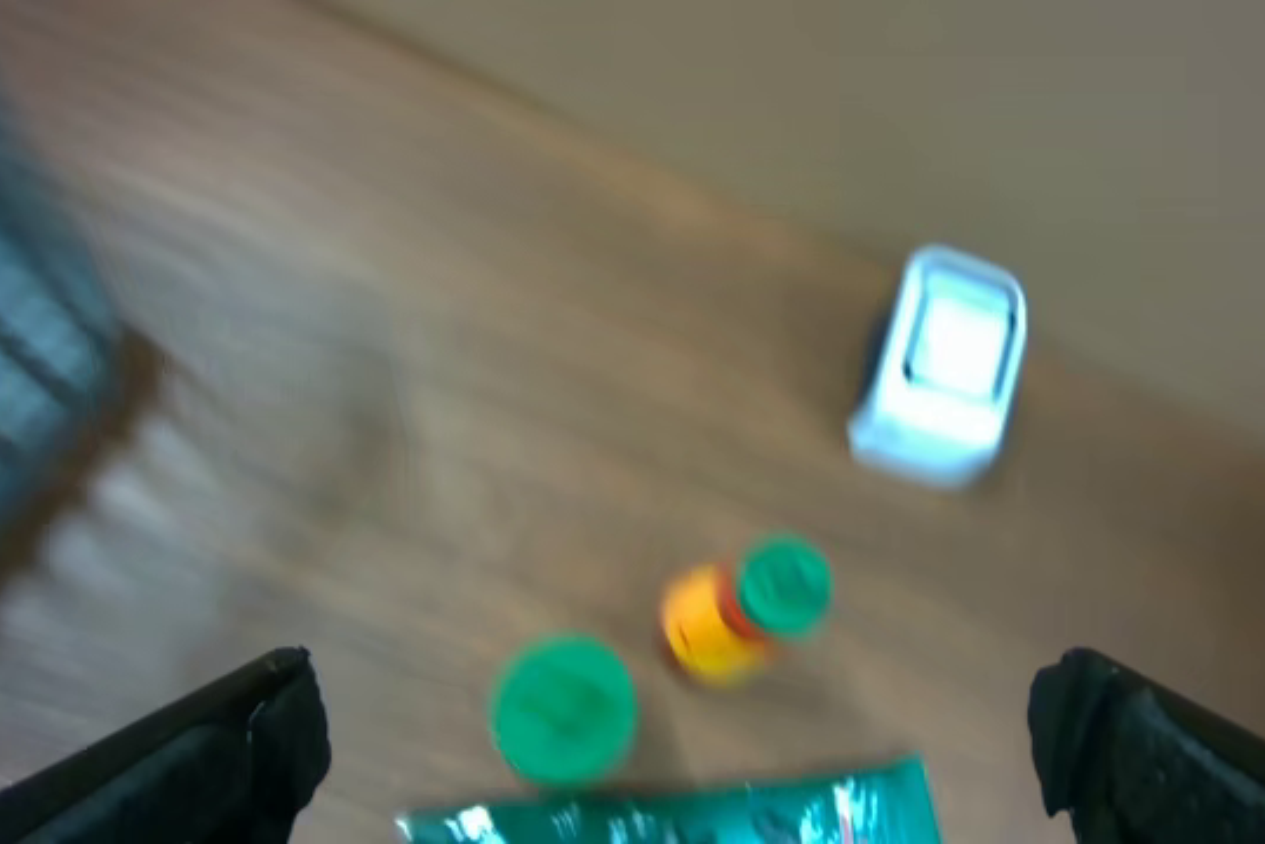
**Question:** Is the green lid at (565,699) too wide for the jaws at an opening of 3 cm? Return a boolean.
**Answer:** True

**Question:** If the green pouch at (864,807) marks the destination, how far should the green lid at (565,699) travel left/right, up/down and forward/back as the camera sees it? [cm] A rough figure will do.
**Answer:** Right by 16 cm; down by 9 cm; forward by 8 cm

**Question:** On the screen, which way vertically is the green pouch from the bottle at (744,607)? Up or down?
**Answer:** Down

